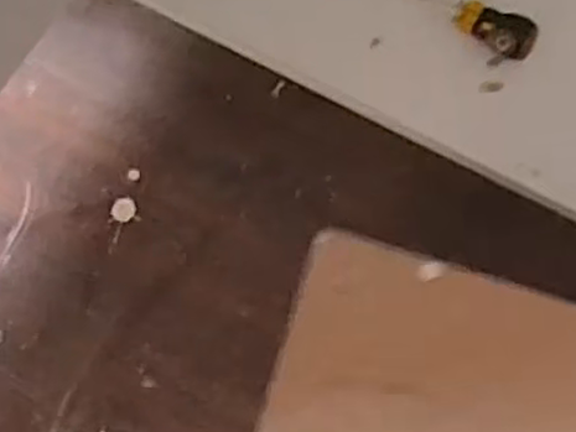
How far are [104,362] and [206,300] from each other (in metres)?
0.098

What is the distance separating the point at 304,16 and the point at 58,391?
364 mm

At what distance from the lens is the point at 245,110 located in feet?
2.506

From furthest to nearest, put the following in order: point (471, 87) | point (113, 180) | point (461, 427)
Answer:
point (113, 180) → point (471, 87) → point (461, 427)

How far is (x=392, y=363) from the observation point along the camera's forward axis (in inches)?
18.74

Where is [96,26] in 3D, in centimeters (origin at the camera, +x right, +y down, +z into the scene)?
(-17.2, -16.9, 77.5)

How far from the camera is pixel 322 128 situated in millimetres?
764

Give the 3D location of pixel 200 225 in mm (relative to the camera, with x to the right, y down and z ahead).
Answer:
(-76, 9, 745)

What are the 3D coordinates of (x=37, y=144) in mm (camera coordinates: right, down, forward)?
(-219, -63, 756)

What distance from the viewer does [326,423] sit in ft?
1.540

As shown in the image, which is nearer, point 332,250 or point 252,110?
point 332,250

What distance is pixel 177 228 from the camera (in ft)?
2.439

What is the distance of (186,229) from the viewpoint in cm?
74.4

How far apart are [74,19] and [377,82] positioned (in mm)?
288

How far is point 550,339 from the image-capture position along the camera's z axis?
47.4 cm

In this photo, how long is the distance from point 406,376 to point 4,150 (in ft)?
1.463

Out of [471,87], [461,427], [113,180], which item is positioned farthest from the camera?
[113,180]

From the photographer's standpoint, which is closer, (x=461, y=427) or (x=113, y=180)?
(x=461, y=427)

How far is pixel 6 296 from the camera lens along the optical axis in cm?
72.7

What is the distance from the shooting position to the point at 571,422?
46.7 centimetres

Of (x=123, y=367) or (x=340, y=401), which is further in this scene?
(x=123, y=367)

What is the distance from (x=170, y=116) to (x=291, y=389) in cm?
35.7

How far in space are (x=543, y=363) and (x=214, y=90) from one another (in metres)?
0.403
